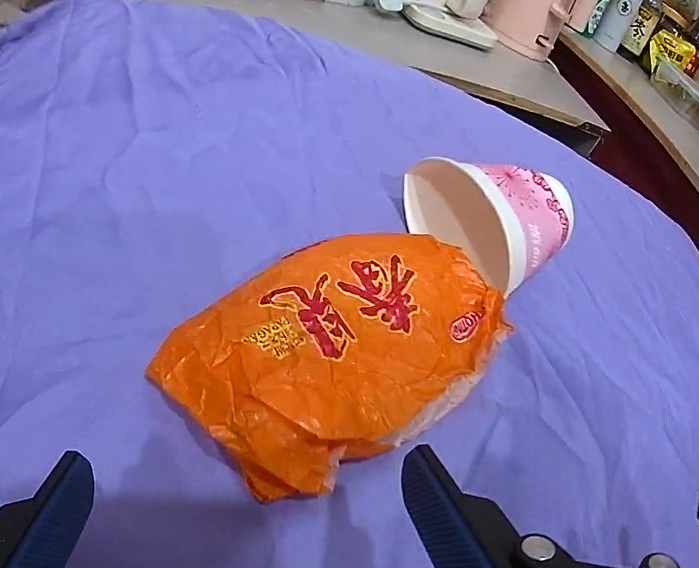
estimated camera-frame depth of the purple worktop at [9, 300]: 154 mm.
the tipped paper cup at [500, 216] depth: 209 mm.
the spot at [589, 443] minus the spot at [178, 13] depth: -116 mm.
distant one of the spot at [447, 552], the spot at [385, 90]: The spot at [385, 90].
